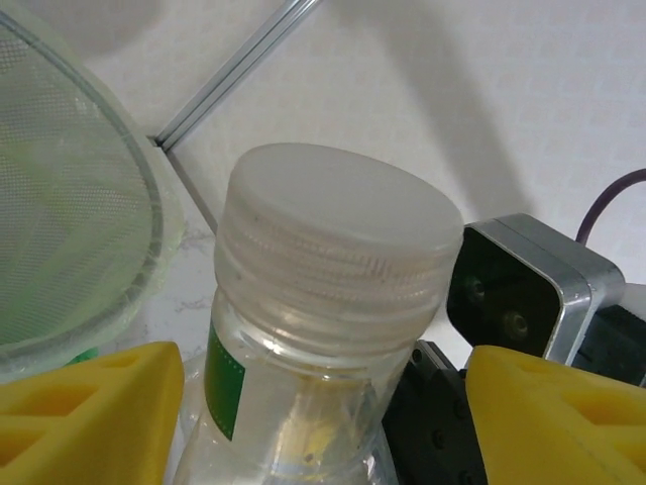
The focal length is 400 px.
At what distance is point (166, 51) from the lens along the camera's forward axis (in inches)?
26.08

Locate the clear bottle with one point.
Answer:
(323, 263)

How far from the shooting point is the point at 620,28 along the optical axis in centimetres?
58.3

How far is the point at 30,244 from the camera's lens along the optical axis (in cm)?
33.0

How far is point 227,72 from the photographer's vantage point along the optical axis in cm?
79.8

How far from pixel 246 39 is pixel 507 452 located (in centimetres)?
83.0

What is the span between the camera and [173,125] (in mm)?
863

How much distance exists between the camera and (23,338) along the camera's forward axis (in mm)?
308

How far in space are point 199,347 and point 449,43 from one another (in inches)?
25.59

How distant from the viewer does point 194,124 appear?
0.865m

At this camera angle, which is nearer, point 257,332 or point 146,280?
point 257,332

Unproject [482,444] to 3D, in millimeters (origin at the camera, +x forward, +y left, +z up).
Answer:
(86, -36, -45)

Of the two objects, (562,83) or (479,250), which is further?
(562,83)

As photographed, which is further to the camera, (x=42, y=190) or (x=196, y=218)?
(x=196, y=218)

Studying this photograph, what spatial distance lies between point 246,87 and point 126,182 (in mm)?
587

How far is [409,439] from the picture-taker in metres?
0.154

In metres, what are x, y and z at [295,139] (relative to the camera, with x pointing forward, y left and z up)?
(0.793, 0.053, 0.202)

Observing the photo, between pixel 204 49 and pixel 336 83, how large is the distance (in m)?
0.250
